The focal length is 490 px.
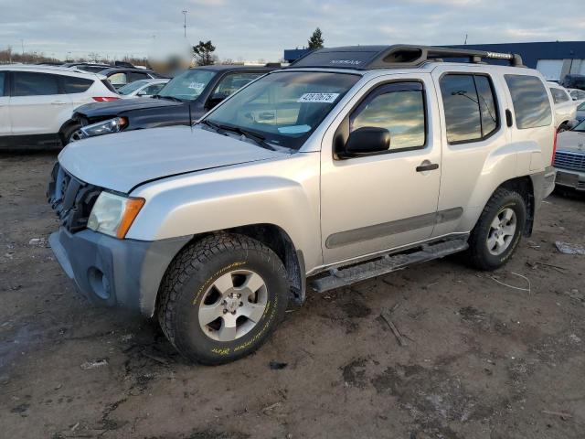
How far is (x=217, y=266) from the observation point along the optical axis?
2883 mm

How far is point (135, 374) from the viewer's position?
9.95 feet

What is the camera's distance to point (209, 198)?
2773mm

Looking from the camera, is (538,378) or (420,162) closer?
(538,378)

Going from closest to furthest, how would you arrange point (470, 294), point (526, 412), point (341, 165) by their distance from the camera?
point (526, 412) < point (341, 165) < point (470, 294)

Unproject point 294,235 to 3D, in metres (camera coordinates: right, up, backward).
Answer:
(0.02, -0.11, -3.23)

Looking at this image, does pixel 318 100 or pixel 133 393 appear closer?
pixel 133 393

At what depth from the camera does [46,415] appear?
265cm

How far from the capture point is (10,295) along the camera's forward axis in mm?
3936

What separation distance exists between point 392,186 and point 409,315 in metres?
1.07

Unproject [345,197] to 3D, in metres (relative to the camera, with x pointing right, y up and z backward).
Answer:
(0.37, 0.16, -3.40)

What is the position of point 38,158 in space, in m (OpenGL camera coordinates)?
(-5.09, 1.22, -9.81)

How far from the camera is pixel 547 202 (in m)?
7.77

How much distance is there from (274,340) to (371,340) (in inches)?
27.5

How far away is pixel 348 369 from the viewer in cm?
317

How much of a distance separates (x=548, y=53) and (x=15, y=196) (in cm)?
4912

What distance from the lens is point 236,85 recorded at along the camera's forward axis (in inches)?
304

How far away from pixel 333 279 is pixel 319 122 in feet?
3.66

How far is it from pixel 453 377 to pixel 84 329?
256 centimetres

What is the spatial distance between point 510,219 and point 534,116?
40.1 inches

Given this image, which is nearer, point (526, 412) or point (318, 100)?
point (526, 412)

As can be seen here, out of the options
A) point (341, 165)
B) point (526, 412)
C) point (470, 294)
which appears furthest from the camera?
point (470, 294)

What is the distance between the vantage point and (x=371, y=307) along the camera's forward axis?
13.2ft
